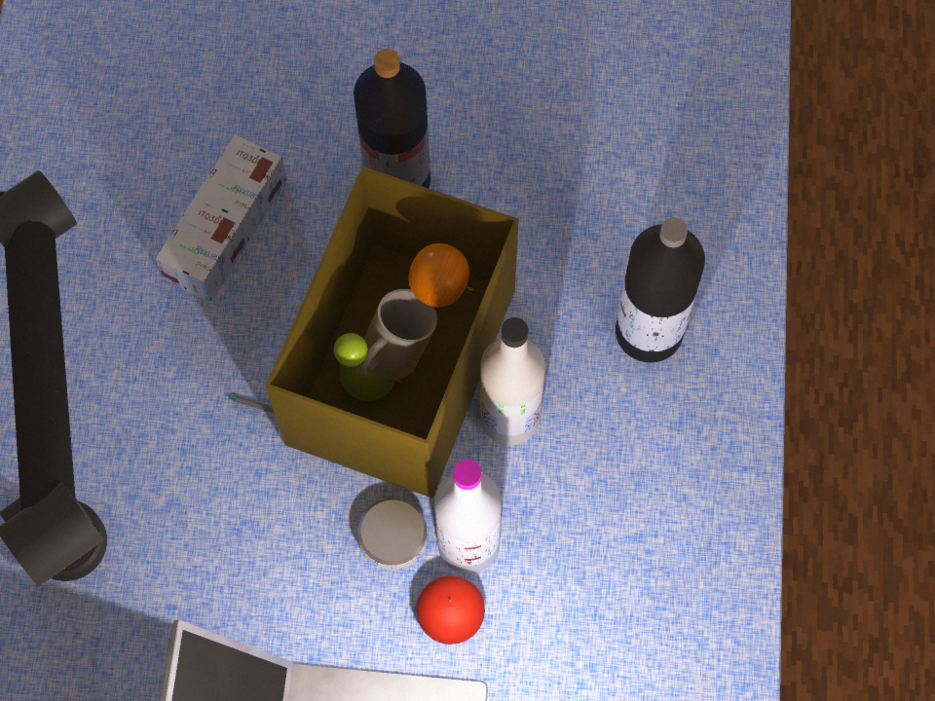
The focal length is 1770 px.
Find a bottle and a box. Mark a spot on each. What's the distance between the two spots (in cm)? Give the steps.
Bottle: pixel (467, 518), depth ≈ 197.5 cm
Box: pixel (222, 218), depth ≈ 226.7 cm
Gap across the image ≈ 47.6 cm
Depth gap = 226.7 - 197.5 = 29.2 cm
Straight-line distance = √(gap across the image² + depth gap²) = √(47.6² + 29.2²) = 55.8 cm
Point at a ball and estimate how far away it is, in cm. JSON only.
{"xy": [351, 350], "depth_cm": 207.1}
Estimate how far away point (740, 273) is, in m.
2.311
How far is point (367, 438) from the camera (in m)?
2.067
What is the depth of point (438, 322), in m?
2.285
